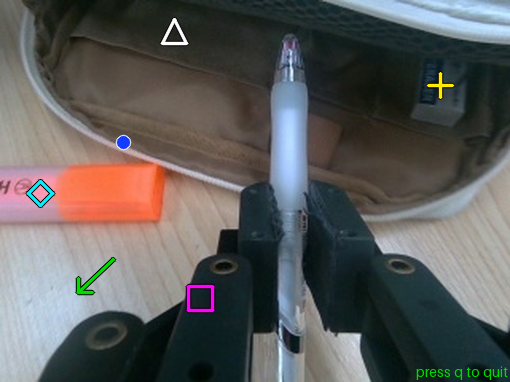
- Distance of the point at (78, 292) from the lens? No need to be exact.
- 14 centimetres
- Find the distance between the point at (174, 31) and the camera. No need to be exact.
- 18 centimetres
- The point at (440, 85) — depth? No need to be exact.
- 14 centimetres
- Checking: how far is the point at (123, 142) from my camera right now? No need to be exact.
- 16 centimetres
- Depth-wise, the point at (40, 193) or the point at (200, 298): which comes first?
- the point at (200, 298)
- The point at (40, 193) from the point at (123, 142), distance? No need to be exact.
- 4 centimetres
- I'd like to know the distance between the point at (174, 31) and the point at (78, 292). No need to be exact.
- 13 centimetres
